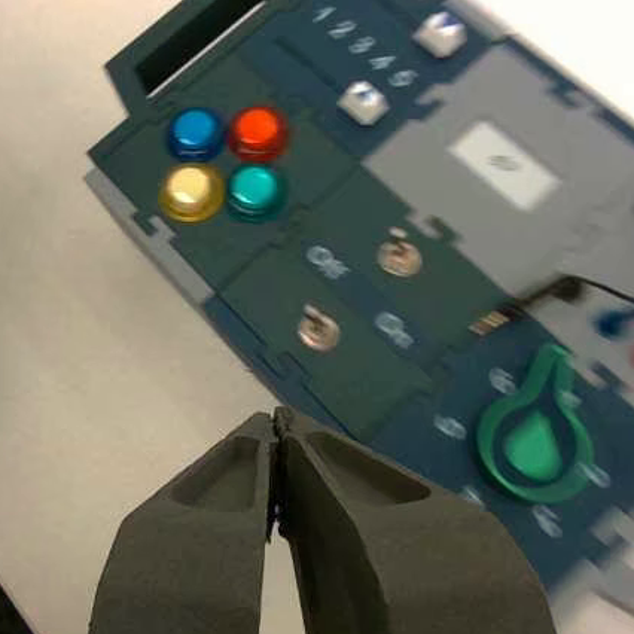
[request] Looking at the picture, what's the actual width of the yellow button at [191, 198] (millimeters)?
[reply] 31 mm
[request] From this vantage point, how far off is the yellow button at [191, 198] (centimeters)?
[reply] 32 cm
